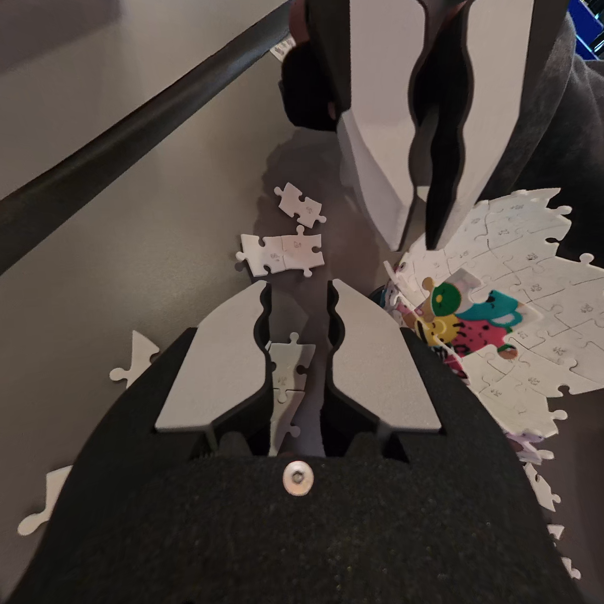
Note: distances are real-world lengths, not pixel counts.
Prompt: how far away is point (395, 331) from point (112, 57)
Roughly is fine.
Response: 0.24 m

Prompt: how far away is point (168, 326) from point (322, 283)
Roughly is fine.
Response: 0.10 m

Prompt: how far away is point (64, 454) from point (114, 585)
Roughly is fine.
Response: 0.10 m

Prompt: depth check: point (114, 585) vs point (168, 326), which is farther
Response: point (168, 326)

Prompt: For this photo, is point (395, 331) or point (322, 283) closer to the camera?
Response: point (395, 331)

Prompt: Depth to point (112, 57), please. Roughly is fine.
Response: 0.16 m

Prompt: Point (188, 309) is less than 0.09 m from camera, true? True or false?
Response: false

